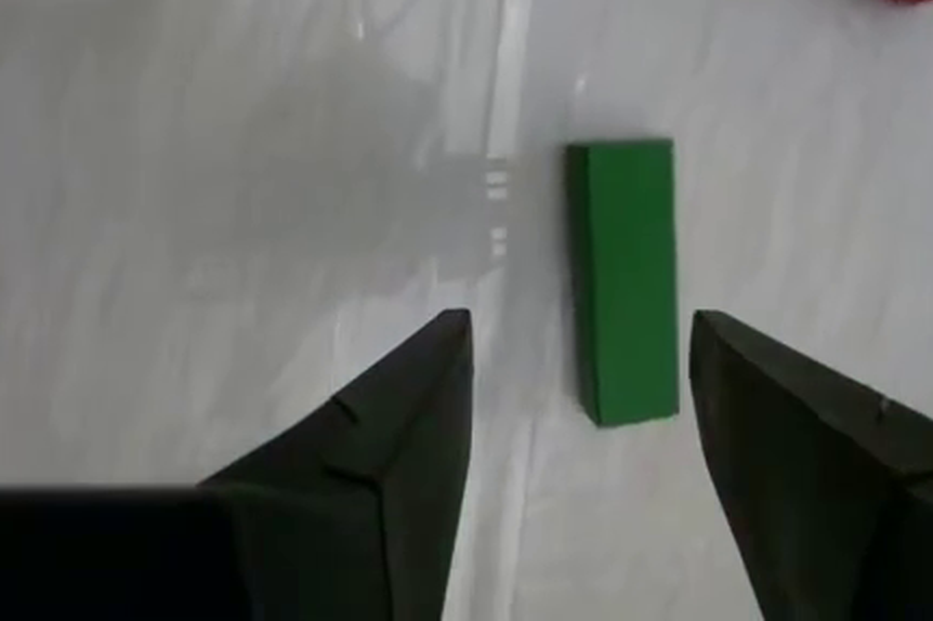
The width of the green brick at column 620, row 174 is 3 centimetres.
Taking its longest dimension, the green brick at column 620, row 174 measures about 8 centimetres.
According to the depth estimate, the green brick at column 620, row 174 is 18 centimetres from the camera.
